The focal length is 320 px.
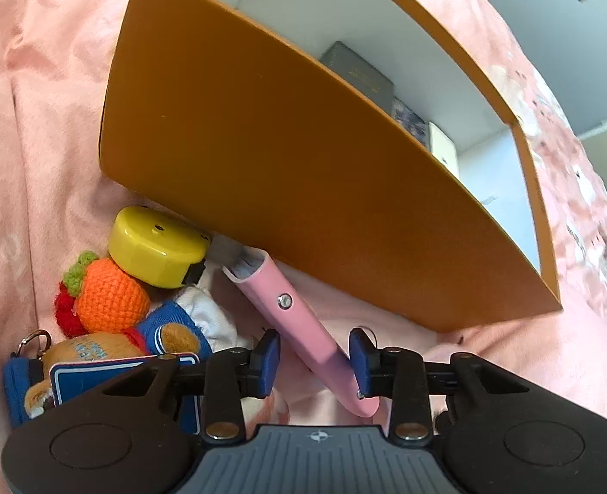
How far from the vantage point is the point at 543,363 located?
22.0 centimetres

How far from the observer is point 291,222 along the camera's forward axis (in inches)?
6.08

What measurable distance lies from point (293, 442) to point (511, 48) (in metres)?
1.10

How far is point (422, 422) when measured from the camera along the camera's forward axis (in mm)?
61

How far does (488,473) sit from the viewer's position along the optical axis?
40 mm

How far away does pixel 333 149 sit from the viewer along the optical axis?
106 mm

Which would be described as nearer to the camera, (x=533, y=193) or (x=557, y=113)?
(x=533, y=193)

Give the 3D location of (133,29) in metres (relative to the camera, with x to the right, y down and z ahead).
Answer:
(-0.052, -0.066, 0.071)

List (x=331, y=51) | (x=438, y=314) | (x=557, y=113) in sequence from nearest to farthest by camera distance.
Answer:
1. (x=438, y=314)
2. (x=331, y=51)
3. (x=557, y=113)

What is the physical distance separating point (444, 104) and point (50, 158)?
344mm

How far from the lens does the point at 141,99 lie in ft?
0.32

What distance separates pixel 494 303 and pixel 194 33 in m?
0.22

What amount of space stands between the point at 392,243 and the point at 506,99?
1.729 feet

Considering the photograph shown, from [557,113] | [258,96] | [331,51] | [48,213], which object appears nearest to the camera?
[258,96]

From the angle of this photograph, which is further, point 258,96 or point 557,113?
point 557,113

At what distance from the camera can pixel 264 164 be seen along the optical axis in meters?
0.12

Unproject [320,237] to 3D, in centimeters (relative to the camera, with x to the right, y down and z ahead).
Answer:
(0.8, -0.5, 16.1)

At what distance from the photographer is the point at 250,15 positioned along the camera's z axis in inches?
9.73

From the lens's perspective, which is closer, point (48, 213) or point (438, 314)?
point (48, 213)

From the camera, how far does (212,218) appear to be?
0.17m

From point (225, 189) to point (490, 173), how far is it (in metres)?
0.28

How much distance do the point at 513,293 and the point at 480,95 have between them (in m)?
0.21

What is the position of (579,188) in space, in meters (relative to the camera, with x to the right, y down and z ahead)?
(0.842, -0.194, 0.705)
